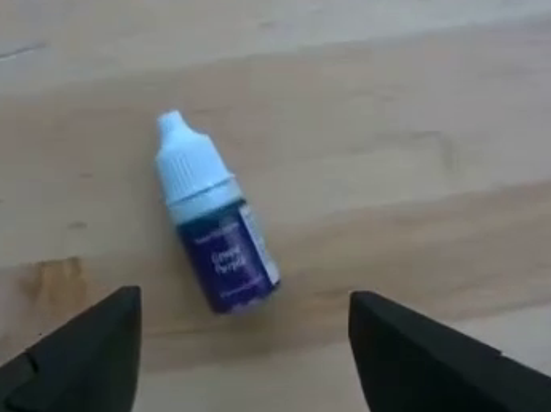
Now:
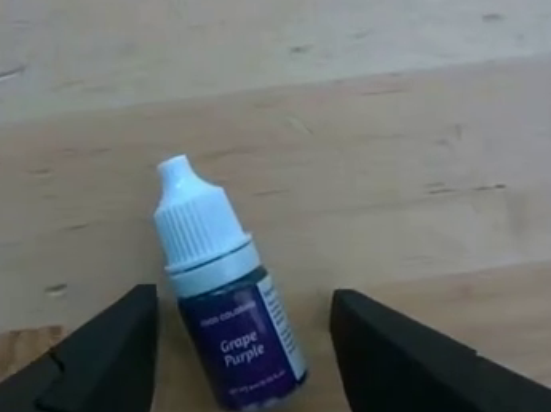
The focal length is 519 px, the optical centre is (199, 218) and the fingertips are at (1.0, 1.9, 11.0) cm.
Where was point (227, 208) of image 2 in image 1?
[213, 152]
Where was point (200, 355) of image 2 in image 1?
[194, 267]
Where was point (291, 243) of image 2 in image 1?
[265, 181]
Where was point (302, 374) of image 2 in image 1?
[277, 279]
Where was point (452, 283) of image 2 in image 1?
[397, 210]
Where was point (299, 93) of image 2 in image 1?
[269, 60]
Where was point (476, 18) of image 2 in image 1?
out of view
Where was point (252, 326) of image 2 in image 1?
[236, 241]
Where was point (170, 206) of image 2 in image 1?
[167, 152]
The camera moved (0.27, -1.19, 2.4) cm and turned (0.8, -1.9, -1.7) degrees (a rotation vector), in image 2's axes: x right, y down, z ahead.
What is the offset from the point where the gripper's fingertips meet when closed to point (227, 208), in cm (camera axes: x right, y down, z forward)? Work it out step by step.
Same point in image 1: (213, 152)
Lens distortion: small
Corrected for the turn = (213, 152) rotated by (-0.8, 1.9, 1.7) degrees = (232, 160)
Disparity in y = 160 - 208 = -48 px
Pixels from centre = 160 - 218 = -58 px
Depth = (focal length * move down - pixels from centre * move ahead) / disparity = (519 * (-1.19) - (-58) * 2.4) / (-48) = (-617.61 - (-139.2)) / (-48) = -478.41 / (-48) = 10.0 cm
Right of the camera = (x - centre x) * depth / focal length = (227 - 199) * 10.0 / 519 = 0.5 cm
Down from the camera = (y - centre y) * depth / focal length = (208 - 218) * 10.0 / 519 = -0.2 cm
From the fingertips = (right, down, depth) - fingertips = (0.5, -0.2, 10.0) - (1.0, 1.9, 11.0) = (-0.5, -2.1, -1.0) cm
If I closed now, would that point be between the fingertips? no
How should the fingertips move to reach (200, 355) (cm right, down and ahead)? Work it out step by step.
Same point in image 1: (194, 267)
Lens distortion: small
Corrected for the turn = (194, 267) rotated by (-0.8, 1.9, 1.7) degrees = (210, 274)
Disparity in y = 274 - 355 = -81 px
Pixels from centre = 274 - 218 = 56 px
Depth = (focal length * move down - pixels from centre * move ahead) / disparity = (519 * (-1.19) - 56 * 2.4) / (-81) = (-617.61 - 134.4) / (-81) = -752.01 / (-81) = 9.3 cm
Right of the camera = (x - centre x) * depth / focal length = (200 - 199) * 9.3 / 519 = 0.0 cm
Down from the camera = (y - centre y) * depth / focal length = (355 - 218) * 9.3 / 519 = 2.5 cm
From the fingertips = (right, down, depth) - fingertips = (0.0, 2.5, 9.3) - (1.0, 1.9, 11.0) = (-1.0, 0.6, -1.7) cm
If I closed now, would that point be between the fingertips? yes
